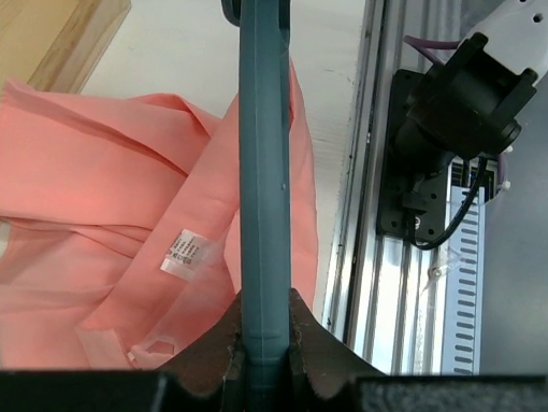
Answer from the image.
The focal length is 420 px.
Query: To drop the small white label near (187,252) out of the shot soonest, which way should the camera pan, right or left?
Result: right
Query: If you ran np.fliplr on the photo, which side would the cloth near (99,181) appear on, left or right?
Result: right
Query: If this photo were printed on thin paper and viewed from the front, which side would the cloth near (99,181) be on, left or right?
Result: left
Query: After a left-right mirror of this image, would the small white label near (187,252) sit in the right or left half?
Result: right
